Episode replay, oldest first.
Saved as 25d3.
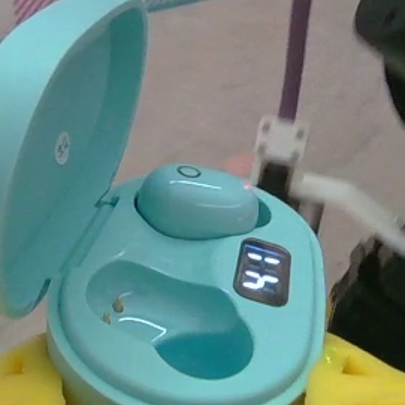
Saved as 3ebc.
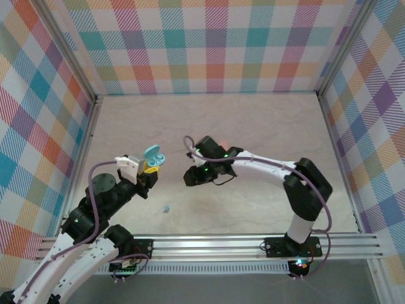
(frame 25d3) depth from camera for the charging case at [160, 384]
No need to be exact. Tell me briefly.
Somewhere near 7 cm.
